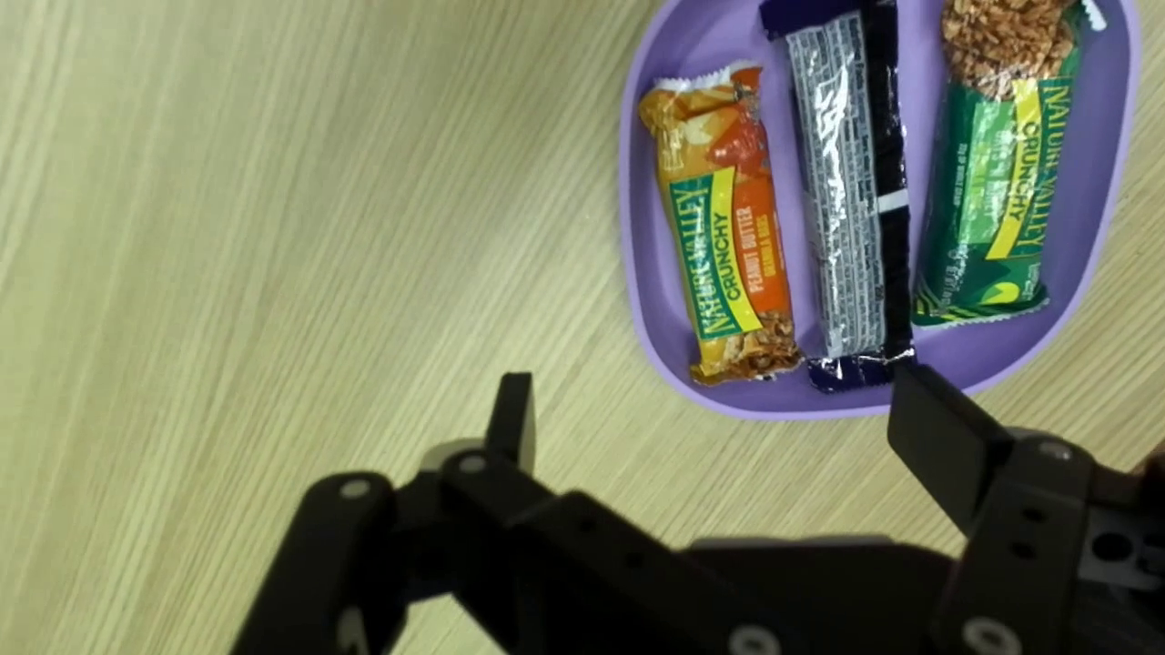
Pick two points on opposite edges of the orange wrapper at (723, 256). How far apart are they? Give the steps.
Actual size: about 12.5 cm
Edge pixels: (697, 78), (741, 379)
Apparent size = sqrt((741 - 697)^2 + (379 - 78)^2) = 304 px
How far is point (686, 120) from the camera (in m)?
0.243
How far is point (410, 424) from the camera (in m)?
0.313
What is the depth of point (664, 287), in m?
0.286
